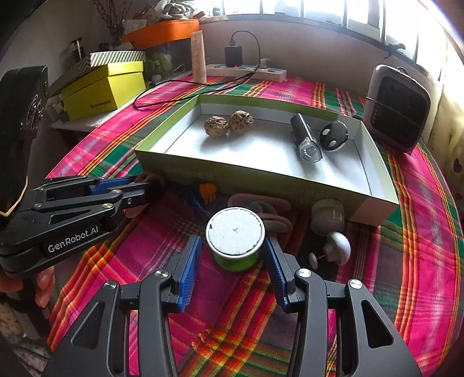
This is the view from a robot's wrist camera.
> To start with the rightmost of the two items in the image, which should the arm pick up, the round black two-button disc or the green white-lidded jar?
the round black two-button disc
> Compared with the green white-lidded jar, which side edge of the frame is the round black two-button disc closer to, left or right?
right
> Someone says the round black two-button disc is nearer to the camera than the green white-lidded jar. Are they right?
no
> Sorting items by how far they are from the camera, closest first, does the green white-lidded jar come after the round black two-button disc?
no
